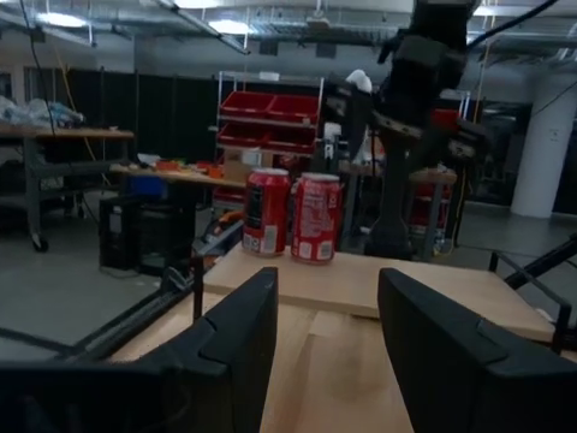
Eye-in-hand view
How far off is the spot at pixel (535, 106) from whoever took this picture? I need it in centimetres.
478 centimetres
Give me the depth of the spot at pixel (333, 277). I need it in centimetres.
51 centimetres
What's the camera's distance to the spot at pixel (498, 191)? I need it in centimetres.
500 centimetres
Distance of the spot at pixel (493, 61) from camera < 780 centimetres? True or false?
True
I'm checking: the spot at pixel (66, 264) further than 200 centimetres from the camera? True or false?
True
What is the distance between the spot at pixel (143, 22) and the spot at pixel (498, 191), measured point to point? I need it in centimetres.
505 centimetres
